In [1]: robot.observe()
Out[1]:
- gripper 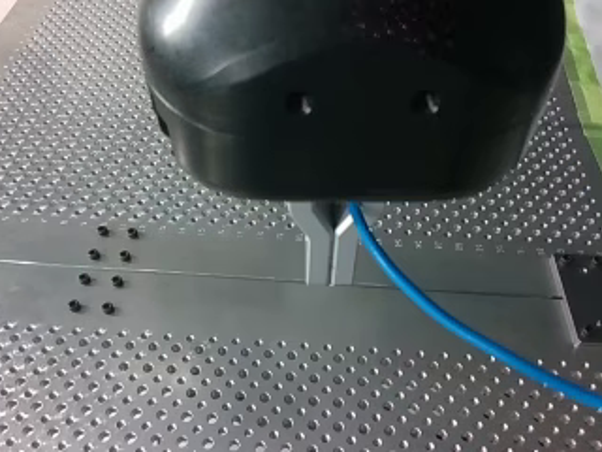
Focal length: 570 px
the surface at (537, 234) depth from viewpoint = 59.0 cm
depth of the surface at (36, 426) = 43.7 cm
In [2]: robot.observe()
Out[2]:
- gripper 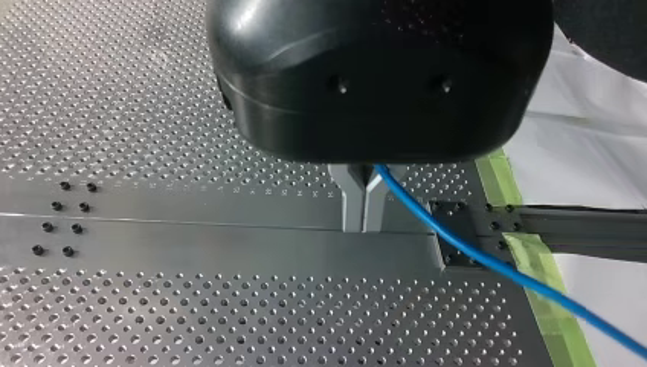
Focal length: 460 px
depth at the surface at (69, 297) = 46.4 cm
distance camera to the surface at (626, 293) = 56.1 cm
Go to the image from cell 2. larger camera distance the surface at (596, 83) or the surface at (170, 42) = The surface at (596, 83)
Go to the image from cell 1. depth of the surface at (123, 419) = 44.4 cm
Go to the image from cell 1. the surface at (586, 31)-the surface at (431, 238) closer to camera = The surface at (431, 238)
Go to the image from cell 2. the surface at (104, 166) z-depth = 57.8 cm
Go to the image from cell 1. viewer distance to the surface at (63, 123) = 68.4 cm
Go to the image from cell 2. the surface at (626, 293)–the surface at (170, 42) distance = 74.8 cm
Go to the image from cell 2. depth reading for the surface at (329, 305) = 49.7 cm
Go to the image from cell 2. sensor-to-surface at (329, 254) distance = 53.8 cm
